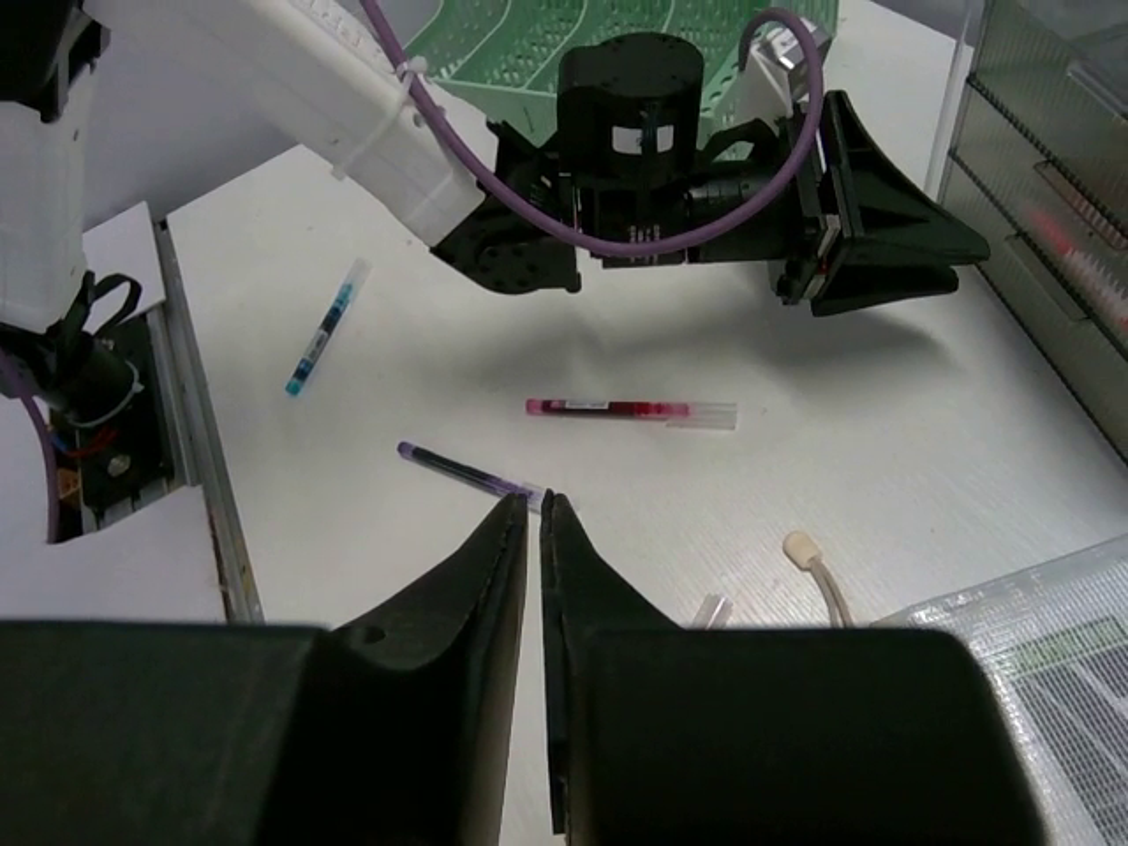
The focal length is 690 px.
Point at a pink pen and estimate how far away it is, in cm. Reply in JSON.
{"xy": [688, 415], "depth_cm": 44.6}
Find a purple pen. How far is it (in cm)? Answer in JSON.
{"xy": [467, 474], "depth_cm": 45.9}
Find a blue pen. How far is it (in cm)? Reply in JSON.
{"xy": [362, 268], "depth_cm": 61.0}
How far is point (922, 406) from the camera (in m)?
0.413
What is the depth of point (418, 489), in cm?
46.8
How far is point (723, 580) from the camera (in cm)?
38.5
